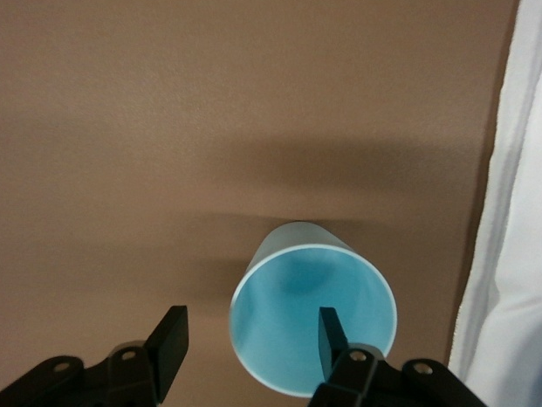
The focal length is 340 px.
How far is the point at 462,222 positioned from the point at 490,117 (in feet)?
0.234

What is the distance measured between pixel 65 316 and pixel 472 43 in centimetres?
33.2

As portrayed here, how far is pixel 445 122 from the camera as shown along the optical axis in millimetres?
220

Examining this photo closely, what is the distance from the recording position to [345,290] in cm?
21.7

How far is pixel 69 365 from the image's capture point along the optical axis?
0.106 m

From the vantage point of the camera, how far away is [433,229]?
23.3 centimetres

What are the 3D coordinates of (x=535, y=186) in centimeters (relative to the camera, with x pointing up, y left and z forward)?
(1.2, -17.9, 22.6)

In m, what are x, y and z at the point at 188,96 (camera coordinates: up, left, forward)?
(0.068, 0.053, 0.216)

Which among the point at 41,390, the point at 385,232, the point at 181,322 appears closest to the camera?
the point at 41,390

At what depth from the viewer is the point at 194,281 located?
0.238m

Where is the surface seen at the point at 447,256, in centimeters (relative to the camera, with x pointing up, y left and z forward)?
(-3.7, -12.5, 23.6)

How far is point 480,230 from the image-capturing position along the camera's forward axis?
23.2 cm

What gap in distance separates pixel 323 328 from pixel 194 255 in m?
0.122

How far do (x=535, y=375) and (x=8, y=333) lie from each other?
390mm

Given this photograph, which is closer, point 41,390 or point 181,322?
point 41,390

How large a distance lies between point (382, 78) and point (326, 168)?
0.067 m

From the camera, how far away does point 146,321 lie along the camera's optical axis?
24.3cm

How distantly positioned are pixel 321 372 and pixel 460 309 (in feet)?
0.441

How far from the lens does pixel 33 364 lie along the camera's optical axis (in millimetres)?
248

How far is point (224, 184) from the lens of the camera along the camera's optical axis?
226 mm

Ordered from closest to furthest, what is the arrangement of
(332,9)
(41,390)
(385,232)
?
1. (41,390)
2. (332,9)
3. (385,232)

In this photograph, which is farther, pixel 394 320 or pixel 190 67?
pixel 190 67
